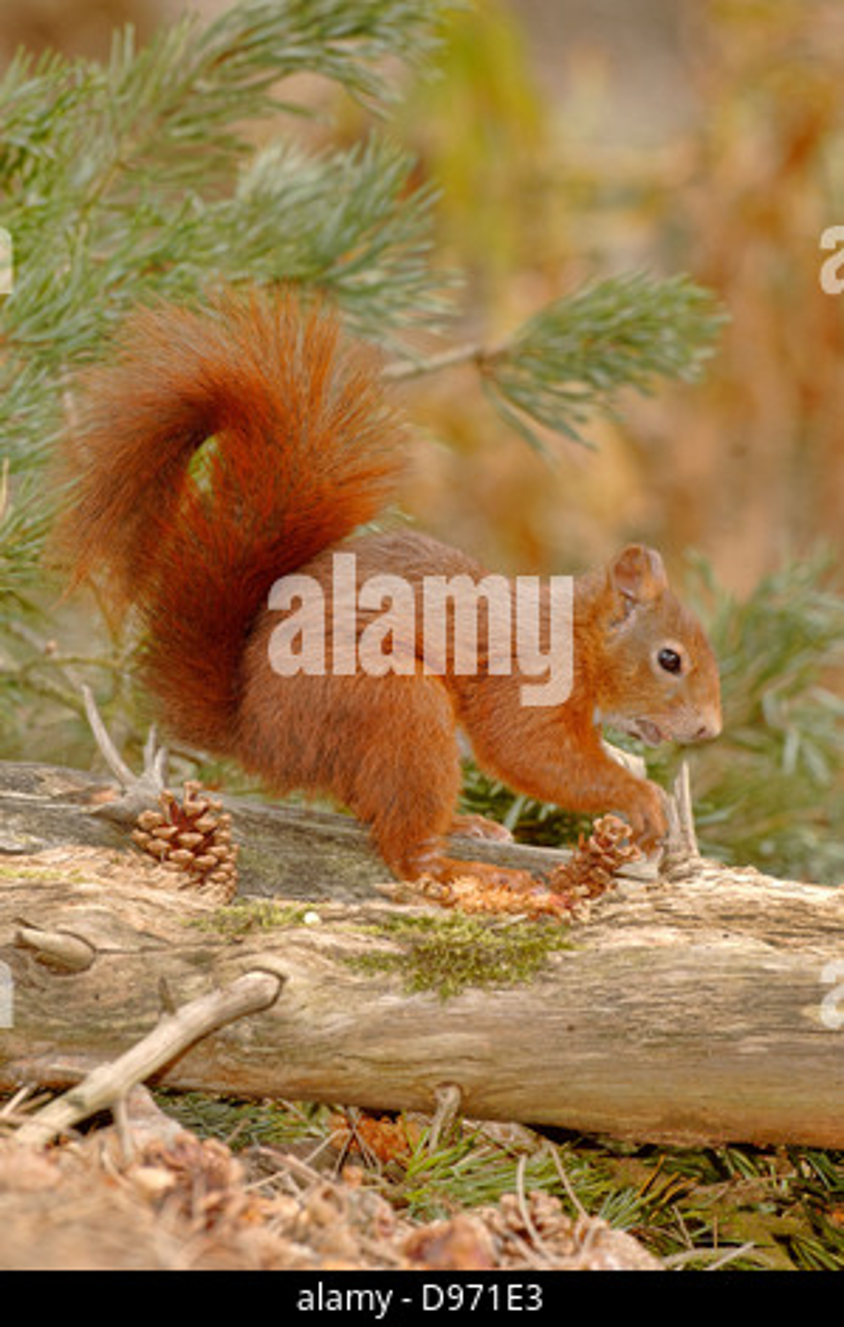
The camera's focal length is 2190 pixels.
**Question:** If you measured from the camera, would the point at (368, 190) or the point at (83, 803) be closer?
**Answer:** the point at (83, 803)

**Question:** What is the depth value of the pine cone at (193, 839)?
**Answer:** 32.0 inches

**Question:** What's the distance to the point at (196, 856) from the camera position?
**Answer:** 32.1 inches

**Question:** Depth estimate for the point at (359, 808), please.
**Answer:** 34.7 inches

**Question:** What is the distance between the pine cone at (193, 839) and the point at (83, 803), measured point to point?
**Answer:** 2.9 inches

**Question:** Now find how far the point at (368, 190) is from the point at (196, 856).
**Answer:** 17.6 inches

